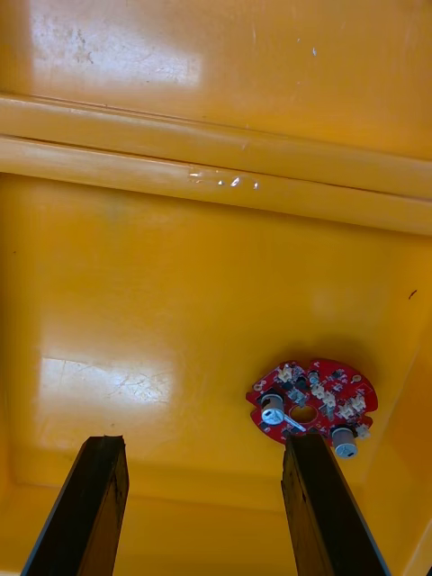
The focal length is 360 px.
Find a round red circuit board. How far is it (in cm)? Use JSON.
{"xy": [330, 394], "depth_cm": 25.0}
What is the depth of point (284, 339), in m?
0.253
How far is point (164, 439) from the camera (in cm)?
28.7
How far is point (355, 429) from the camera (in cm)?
26.3
